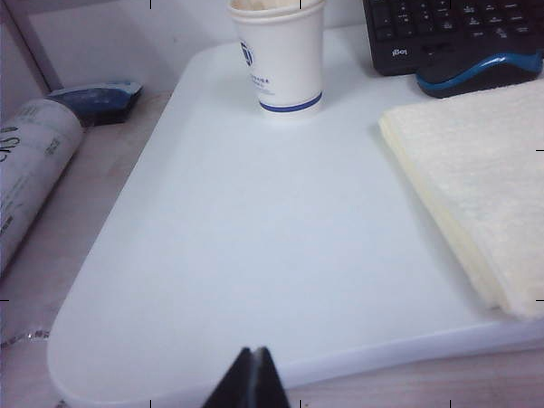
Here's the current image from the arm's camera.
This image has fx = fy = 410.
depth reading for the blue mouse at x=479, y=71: 32 centimeters
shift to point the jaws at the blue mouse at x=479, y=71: right: 15 centimeters, up: 1 centimeter
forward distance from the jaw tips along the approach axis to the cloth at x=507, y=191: 12 centimeters
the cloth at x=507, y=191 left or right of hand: right
